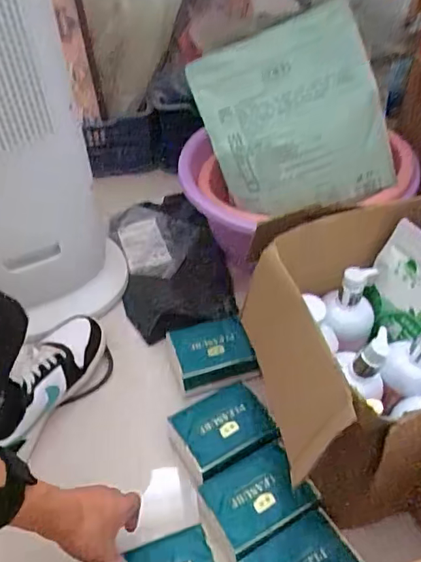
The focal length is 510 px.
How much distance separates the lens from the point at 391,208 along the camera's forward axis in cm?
59.7

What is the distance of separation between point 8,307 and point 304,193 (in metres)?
0.411

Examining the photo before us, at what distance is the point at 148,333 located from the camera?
30.64 inches

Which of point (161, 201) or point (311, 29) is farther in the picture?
point (161, 201)

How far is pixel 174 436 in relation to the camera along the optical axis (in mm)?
620

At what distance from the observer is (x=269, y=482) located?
0.578 meters

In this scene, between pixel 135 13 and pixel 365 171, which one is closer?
pixel 365 171

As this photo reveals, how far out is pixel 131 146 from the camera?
1032mm

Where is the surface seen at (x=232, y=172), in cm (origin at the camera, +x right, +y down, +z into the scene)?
(3.2, -15.7, 73.7)

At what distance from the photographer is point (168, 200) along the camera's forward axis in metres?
0.968

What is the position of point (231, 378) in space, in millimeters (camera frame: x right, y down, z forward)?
(29, 133, 701)

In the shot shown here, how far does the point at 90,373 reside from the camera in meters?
0.719

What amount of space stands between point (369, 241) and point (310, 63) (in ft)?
0.800

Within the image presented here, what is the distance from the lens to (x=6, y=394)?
0.580 meters

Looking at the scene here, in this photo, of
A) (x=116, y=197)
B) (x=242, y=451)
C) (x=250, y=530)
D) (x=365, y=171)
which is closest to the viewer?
(x=250, y=530)

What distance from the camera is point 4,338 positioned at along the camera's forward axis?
1.787 ft

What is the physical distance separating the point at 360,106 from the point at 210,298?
0.336 metres

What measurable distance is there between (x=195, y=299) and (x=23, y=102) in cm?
36.4

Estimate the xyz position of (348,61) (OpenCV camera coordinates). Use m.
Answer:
(0.177, -0.283, 0.656)

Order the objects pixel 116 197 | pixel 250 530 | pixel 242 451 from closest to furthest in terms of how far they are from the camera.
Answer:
1. pixel 250 530
2. pixel 242 451
3. pixel 116 197

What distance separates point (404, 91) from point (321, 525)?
663 mm

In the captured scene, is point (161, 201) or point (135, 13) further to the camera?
point (135, 13)

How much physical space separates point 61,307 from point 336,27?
555 millimetres
